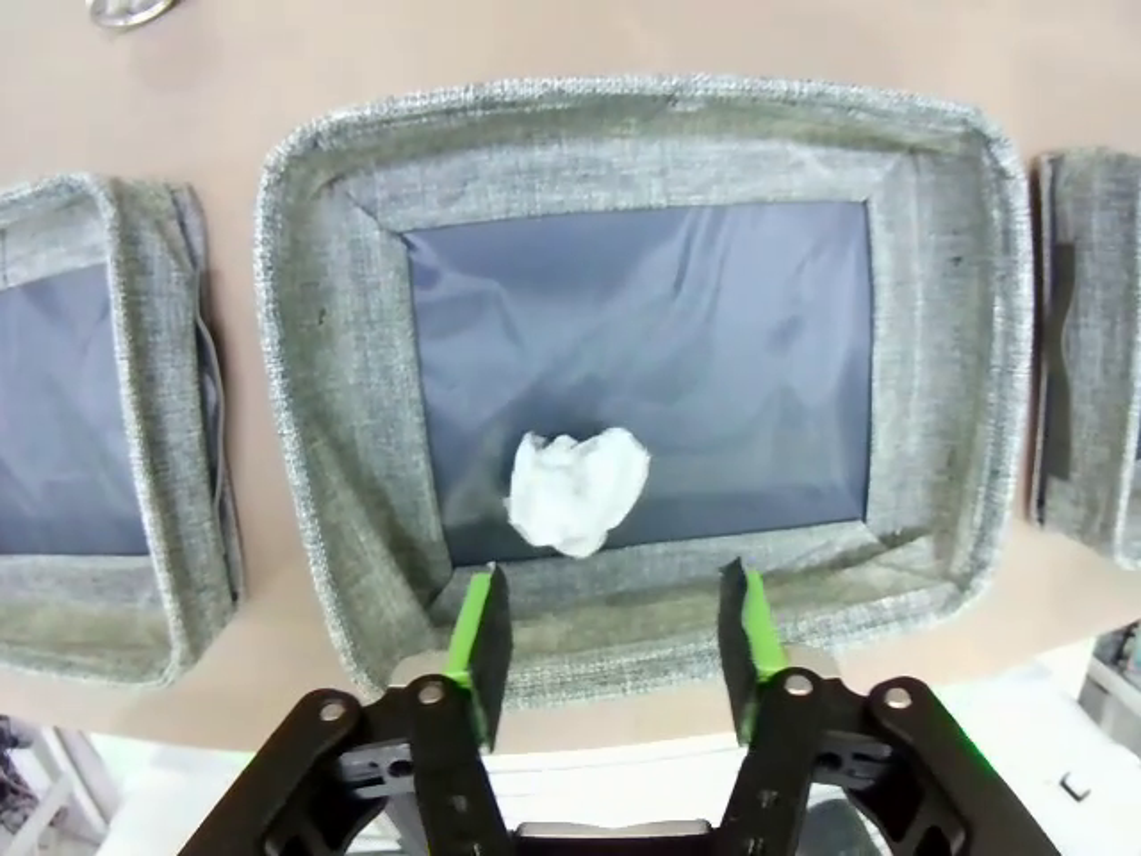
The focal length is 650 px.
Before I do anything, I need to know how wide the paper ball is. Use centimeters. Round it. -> 5 cm
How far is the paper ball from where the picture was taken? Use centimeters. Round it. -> 28 cm
